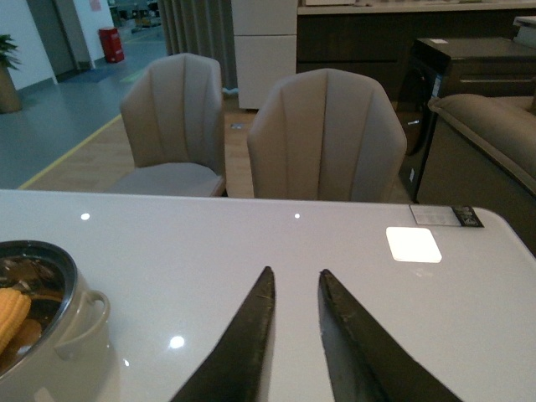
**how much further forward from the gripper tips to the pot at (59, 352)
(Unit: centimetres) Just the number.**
14

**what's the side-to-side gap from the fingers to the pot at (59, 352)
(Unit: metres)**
left: 0.22

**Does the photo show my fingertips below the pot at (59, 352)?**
no

